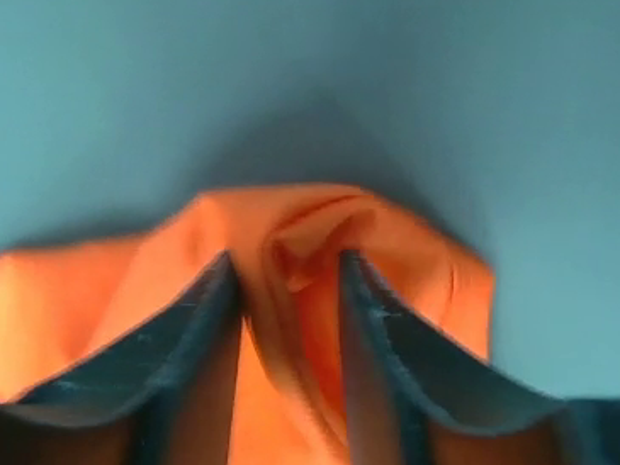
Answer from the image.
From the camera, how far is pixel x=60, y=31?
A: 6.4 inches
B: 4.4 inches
A
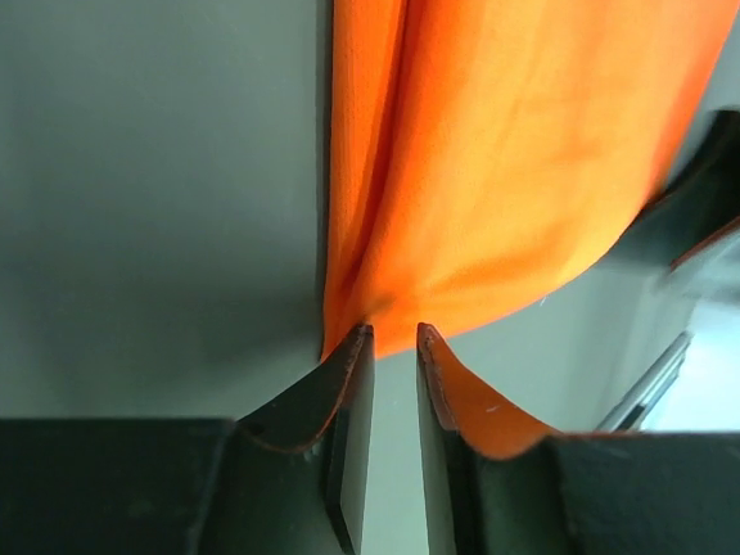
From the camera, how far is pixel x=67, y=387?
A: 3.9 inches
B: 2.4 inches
A
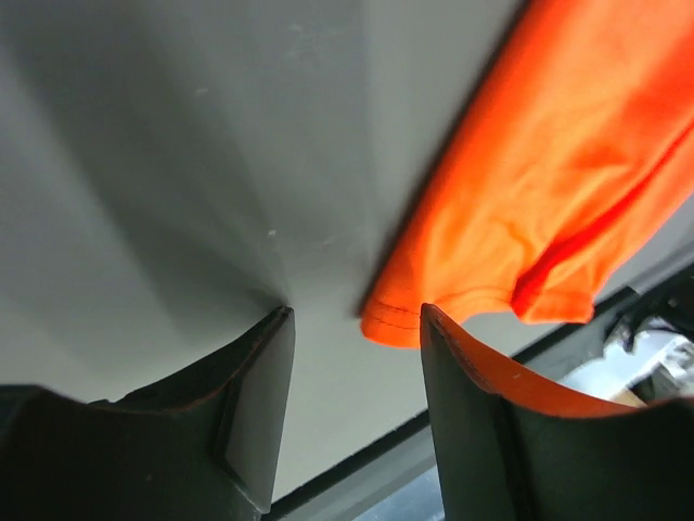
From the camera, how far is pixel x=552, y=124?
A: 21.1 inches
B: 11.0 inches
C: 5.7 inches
C
